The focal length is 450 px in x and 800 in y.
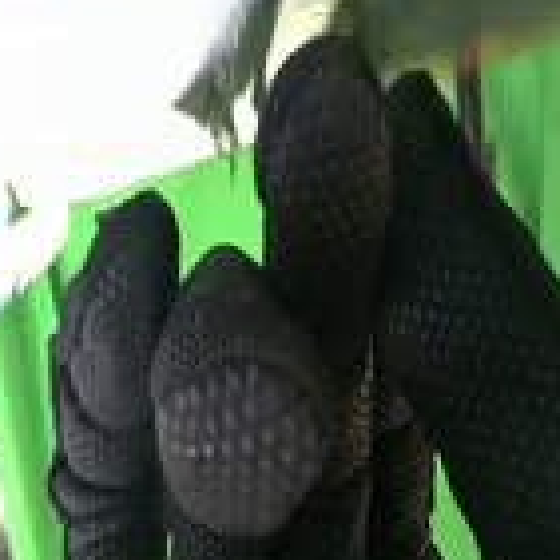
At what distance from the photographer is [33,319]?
1.220m

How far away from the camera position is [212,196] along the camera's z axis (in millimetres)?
1142

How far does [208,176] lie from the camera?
44.87 inches

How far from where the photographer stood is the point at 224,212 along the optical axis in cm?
114.2

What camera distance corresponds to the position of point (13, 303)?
120.0 cm
